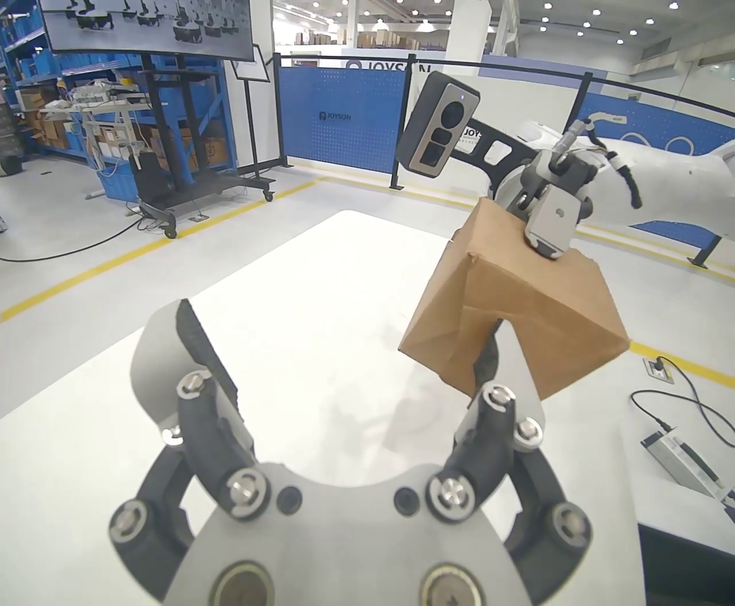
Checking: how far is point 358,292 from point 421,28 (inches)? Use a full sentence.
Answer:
In the real scene, point 358,292 and point 421,28 are separated by 225.0in, point to point.
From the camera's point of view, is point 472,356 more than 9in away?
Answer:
No.
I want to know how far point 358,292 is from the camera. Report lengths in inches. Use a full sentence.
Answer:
Point 358,292 is at a depth of 18.6in.
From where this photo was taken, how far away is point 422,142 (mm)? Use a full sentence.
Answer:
The distance between the lens and point 422,142 is 209mm.
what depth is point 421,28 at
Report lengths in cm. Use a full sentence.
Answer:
The depth of point 421,28 is 401.7cm.
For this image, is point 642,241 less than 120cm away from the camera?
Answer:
No.
